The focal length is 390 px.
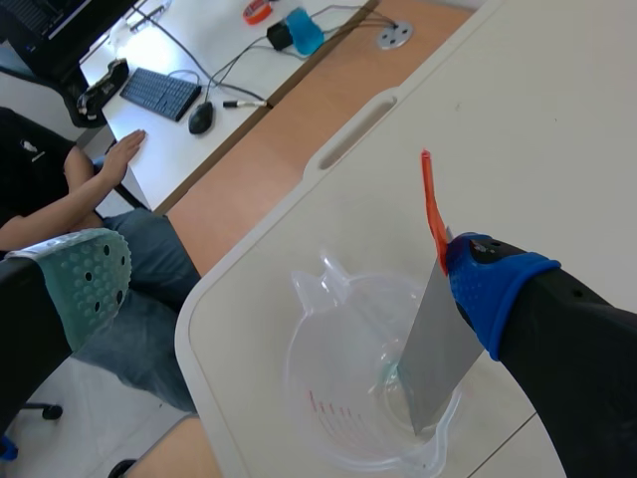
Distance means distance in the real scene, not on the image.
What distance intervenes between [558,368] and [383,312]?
0.217 meters

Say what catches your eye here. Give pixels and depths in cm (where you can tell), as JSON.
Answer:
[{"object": "clear beaker", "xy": [343, 398]}, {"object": "person", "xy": [60, 199], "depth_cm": 104.1}, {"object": "keyboard", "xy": [159, 93], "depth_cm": 108.9}]

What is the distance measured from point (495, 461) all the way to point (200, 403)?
0.229 m

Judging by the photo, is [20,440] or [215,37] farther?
[20,440]

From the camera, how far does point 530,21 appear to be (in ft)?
1.142

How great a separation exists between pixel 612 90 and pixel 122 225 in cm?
116.9

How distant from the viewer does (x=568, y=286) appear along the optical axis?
78 millimetres

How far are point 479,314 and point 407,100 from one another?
31.7 cm

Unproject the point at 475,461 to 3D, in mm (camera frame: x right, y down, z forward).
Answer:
(86, 128, 219)

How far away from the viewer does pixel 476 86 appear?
343 millimetres

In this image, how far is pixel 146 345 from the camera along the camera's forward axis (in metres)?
0.986

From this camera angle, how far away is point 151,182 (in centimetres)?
91.7

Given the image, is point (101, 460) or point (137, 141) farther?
point (101, 460)

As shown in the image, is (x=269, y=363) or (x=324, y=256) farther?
(x=324, y=256)

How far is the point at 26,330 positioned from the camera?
3.08 inches

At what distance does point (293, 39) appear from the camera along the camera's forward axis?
863 mm

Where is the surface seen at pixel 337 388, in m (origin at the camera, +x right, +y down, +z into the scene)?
(0.010, 0.106, 0.272)

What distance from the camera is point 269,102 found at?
856 millimetres
